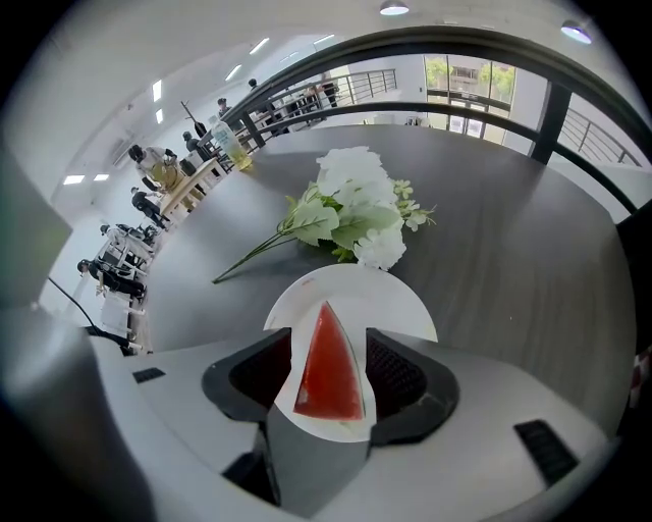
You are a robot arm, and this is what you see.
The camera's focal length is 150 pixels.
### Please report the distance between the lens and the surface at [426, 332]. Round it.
approximately 10cm

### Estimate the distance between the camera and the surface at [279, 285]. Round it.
approximately 17cm

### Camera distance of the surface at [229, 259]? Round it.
approximately 23cm

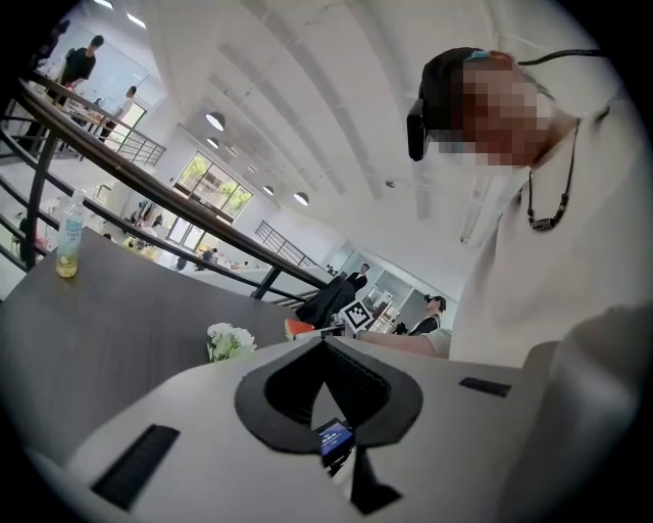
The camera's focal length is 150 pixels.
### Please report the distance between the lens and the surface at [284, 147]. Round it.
approximately 416cm

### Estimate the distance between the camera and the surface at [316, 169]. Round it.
approximately 444cm

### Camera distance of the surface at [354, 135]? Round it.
approximately 273cm

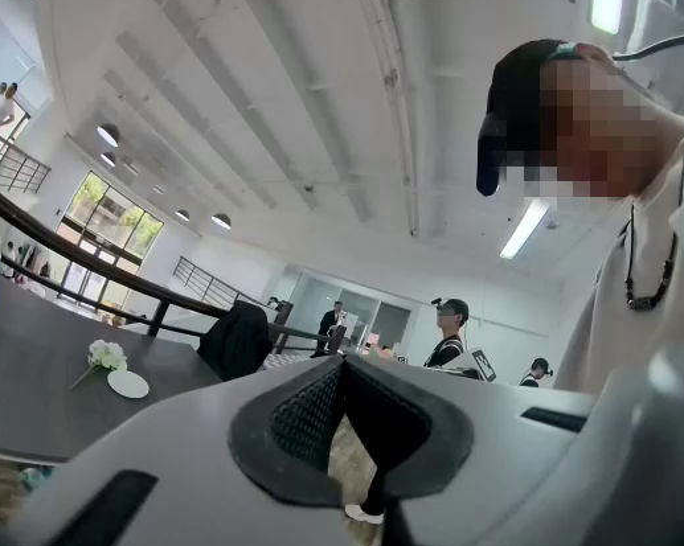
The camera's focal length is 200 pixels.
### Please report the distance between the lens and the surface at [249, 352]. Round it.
approximately 135cm

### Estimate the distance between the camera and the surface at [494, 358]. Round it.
approximately 256cm

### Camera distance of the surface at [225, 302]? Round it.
approximately 497cm

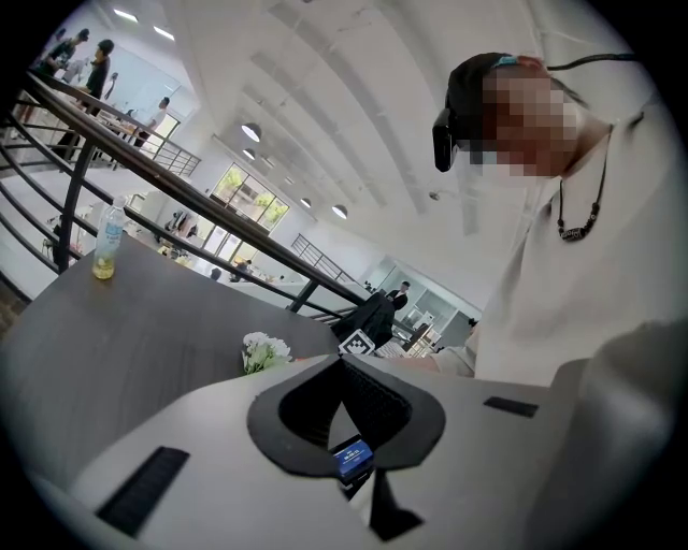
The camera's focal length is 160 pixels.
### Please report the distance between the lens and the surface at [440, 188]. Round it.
approximately 281cm

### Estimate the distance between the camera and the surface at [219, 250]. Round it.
approximately 579cm

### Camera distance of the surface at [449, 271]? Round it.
approximately 323cm

